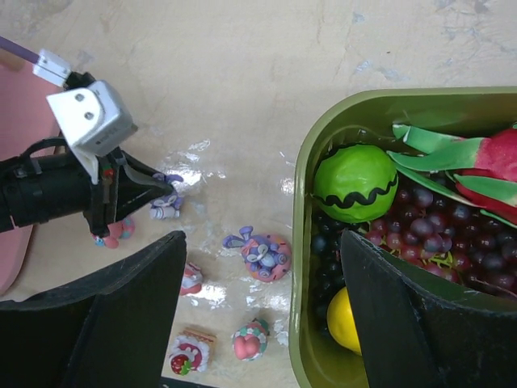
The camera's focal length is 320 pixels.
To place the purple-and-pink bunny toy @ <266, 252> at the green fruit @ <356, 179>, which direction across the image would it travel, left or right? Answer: right
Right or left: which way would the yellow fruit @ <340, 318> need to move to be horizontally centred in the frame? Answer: left
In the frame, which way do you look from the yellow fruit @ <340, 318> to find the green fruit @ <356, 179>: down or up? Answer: up
